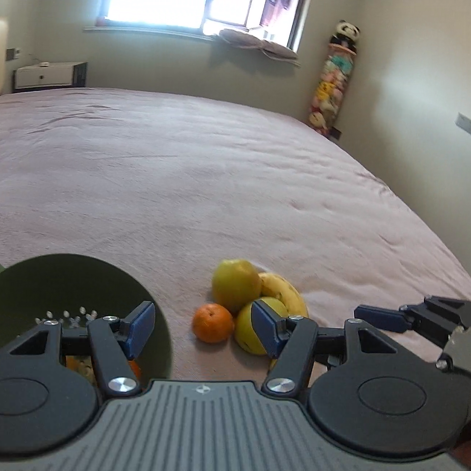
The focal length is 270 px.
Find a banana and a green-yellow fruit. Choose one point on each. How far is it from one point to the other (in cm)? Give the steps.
Banana: pixel (276, 287), depth ≈ 35.4 cm
Green-yellow fruit: pixel (236, 283), depth ≈ 31.9 cm
Difference across the image ≈ 6.1 cm
Depth difference = 35.4 − 31.9 = 3.5 cm
Total distance = √(difference across the image² + depth difference²) = √(6.1² + 3.5²) = 7.0 cm
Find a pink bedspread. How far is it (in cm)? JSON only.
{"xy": [161, 187], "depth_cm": 54.5}
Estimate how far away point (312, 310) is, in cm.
35.8
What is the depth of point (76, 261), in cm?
25.4
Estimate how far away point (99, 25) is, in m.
1.501
